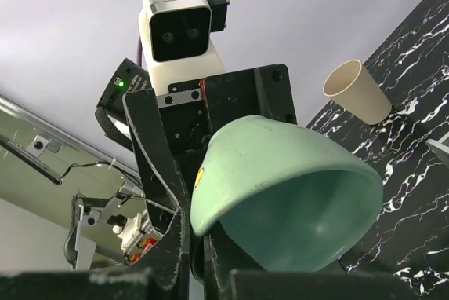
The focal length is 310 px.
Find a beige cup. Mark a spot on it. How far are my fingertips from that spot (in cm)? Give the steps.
Where the fingertips would meet: pixel (197, 210), depth ~ 14.9 cm
Beige cup: pixel (350, 86), depth ~ 57.9 cm
Ahead = object depth - fingertip depth = 57.9 - 14.9 = 43.0 cm
Right of the fingertips ~ 28.6 cm
Down from the fingertips ~ -17.8 cm
Distance = sqrt(ahead**2 + right**2 + down**2) = sqrt(43.0**2 + 28.6**2 + (-17.8)**2) = 54.6 cm
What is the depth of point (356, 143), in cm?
66.9
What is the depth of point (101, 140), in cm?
89.5
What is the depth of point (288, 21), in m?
0.783
